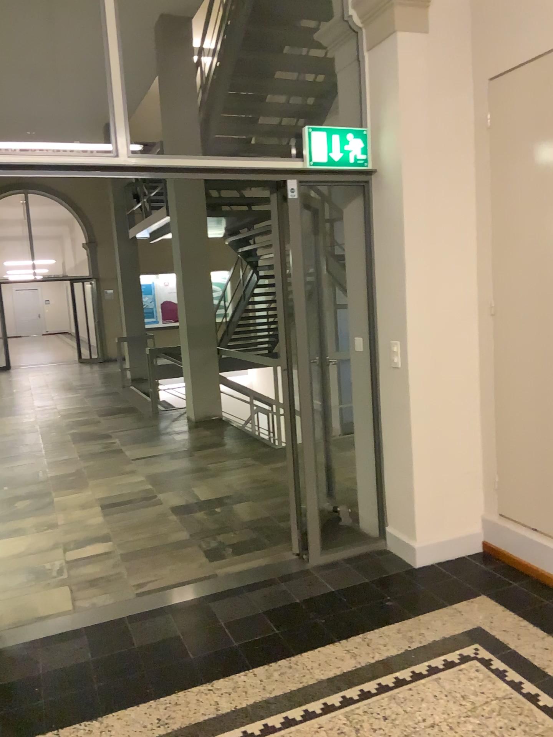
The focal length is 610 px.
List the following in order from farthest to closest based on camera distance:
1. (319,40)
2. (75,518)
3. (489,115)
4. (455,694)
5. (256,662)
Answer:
(75,518)
(319,40)
(489,115)
(256,662)
(455,694)

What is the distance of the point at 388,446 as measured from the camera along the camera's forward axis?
11.3 feet

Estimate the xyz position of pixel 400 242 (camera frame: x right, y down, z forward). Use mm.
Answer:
(650, -616, 3176)

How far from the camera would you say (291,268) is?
3270 millimetres

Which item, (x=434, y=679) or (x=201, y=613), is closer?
(x=434, y=679)

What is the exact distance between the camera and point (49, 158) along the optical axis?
273cm

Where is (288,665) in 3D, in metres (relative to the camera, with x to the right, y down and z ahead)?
(0.05, 1.25, 2.50)

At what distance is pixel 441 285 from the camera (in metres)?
3.27

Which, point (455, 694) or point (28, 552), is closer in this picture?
point (455, 694)

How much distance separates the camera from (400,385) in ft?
10.8

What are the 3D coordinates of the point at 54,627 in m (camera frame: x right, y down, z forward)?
(-1.05, 1.27, 2.90)

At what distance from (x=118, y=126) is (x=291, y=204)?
927mm

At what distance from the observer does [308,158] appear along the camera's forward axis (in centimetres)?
320

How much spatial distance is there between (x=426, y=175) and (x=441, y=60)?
1.90 ft

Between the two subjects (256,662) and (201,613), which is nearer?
(256,662)

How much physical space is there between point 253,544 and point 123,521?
1.03 m

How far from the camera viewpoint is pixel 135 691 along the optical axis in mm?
2400

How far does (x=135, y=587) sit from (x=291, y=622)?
36.3 inches

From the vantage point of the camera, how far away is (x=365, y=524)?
146 inches

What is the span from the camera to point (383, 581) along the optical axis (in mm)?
3154

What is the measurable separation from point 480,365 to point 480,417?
29 cm

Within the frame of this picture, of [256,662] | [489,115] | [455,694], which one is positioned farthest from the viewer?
[489,115]

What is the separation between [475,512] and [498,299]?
1208mm
